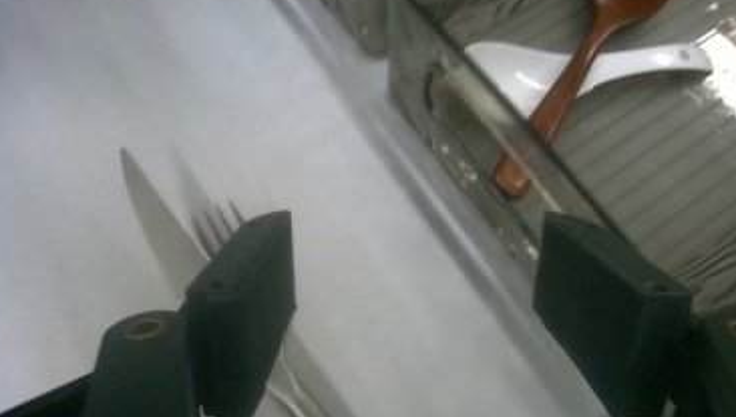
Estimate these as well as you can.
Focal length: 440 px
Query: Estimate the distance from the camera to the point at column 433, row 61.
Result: roughly 6.2 inches
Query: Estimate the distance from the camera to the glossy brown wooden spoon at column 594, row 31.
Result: roughly 8.1 inches
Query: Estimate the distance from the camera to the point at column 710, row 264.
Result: roughly 7.3 inches
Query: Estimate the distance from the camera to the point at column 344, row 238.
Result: roughly 7.9 inches
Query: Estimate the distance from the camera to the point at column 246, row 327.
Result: roughly 2.7 inches
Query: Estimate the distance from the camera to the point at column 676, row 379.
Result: roughly 2.6 inches
